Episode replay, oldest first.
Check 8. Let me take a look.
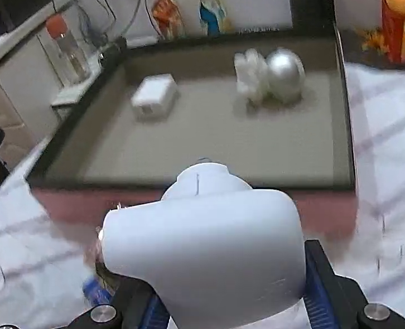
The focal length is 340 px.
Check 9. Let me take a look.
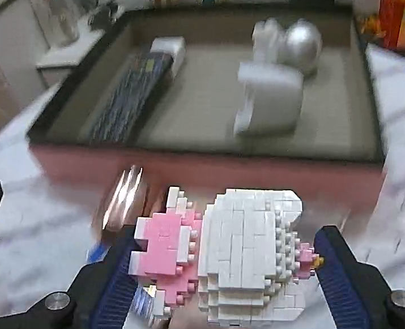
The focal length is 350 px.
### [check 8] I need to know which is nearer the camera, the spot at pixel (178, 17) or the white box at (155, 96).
The white box at (155, 96)

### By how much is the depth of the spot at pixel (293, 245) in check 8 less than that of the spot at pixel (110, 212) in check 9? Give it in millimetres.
144 millimetres

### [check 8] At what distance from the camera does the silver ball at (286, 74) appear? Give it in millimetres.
326 millimetres

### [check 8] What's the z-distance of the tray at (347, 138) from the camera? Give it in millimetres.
227 millimetres

